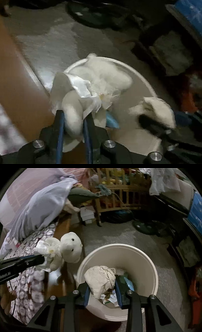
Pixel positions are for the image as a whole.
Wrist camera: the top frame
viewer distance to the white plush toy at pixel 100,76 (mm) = 154
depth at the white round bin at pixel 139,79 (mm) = 399
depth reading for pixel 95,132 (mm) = 92
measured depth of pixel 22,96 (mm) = 162
